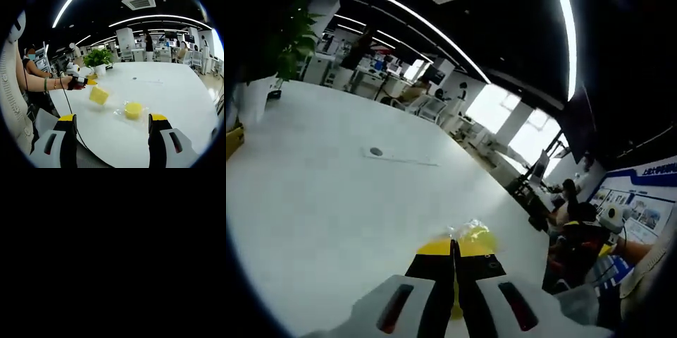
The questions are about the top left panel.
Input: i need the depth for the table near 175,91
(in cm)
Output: Roughly 34.0 centimetres
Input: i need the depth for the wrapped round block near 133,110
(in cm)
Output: Roughly 28.8 centimetres
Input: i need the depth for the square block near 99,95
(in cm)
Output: Roughly 36.6 centimetres
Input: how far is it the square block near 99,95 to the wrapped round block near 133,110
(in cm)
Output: Roughly 18.1 centimetres
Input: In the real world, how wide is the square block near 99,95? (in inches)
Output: Roughly 3.6 inches
